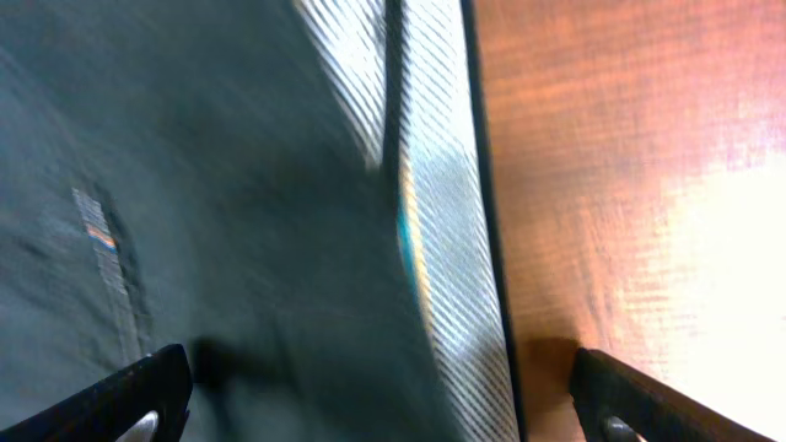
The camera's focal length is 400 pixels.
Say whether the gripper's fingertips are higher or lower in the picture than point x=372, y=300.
lower
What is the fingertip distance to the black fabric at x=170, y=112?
about 3.5 in
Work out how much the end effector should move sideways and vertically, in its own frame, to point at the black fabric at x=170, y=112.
left 2.3 in and up 2.1 in
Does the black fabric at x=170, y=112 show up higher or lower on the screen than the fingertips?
higher
